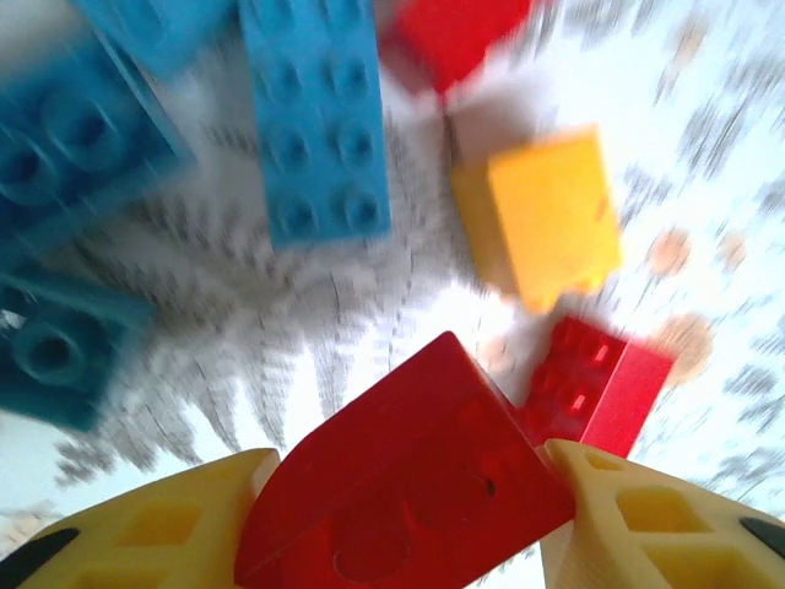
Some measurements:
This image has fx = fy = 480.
> Which of the yellow brick at (537, 215) or the blue brick at (312, 48) does not have the other one to its left, from the camera's view? Format: JSON
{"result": "the blue brick"}
> Using the usual image convention with the origin at the top-left corner, which has a smaller row index: the blue brick at (312, 48) or the yellow brick at (537, 215)? Format: JSON
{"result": "the blue brick"}
> If you stuck a marker halfway between the red lego at (595, 387) and the blue brick at (312, 48), which side of the marker would the red lego at (595, 387) be on, left or right? Format: JSON
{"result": "right"}
> After a vertical flip (top swapped with bottom), which half of the image would the yellow brick at (537, 215) be in, right or left? Format: JSON
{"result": "right"}
